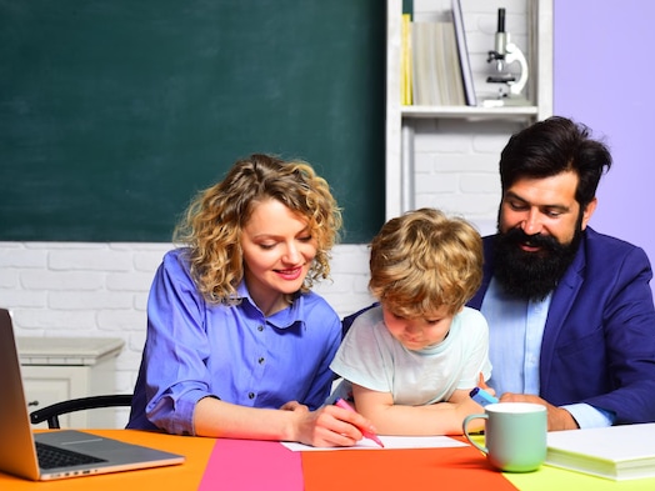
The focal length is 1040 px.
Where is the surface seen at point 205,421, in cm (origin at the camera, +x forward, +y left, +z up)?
(187, 22, -32)

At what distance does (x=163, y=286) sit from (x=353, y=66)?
1.87m

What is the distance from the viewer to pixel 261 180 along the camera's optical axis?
211cm

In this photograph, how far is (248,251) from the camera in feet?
6.87

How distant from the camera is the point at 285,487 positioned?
4.84 ft

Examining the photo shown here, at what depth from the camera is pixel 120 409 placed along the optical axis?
3.78 metres

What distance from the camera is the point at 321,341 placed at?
224 cm

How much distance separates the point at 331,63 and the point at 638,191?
1.18 meters

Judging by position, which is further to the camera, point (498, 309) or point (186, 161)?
point (186, 161)

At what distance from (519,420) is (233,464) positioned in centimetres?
46

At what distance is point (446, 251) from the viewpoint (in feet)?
6.07

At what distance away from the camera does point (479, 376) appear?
2.02 meters

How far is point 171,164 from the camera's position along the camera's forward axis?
379 cm

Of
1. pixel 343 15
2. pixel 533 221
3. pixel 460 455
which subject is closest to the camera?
pixel 460 455

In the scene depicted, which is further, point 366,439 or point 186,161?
point 186,161

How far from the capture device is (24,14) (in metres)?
3.78

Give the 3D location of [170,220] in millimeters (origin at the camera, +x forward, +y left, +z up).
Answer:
(3791, 571, 91)

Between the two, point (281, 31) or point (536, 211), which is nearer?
point (536, 211)

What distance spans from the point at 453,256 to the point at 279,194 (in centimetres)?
41

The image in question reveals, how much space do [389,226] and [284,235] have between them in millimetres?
246

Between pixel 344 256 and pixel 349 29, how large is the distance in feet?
2.70

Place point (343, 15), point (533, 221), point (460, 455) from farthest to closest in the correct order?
point (343, 15) → point (533, 221) → point (460, 455)

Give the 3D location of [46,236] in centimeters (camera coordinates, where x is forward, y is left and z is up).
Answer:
(380, 102, 3)
